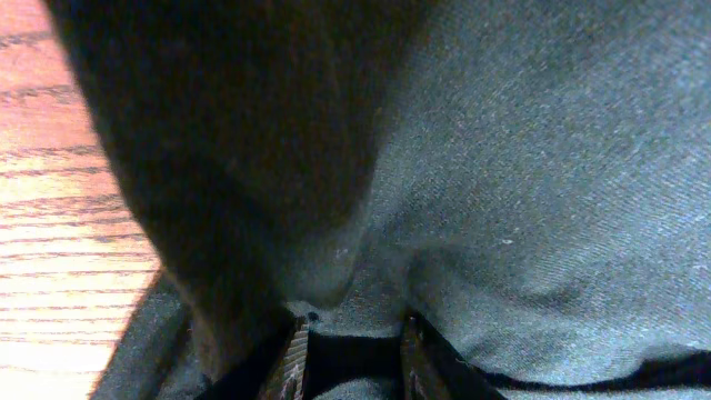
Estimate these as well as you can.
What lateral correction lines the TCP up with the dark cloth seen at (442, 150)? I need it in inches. The sideways correction needed to align the end effector with the dark cloth seen at (442, 150) is 0.7 in to the right.
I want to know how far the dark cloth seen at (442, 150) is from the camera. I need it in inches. The distance between the camera and the dark cloth seen at (442, 150) comes out to 2.9 in.
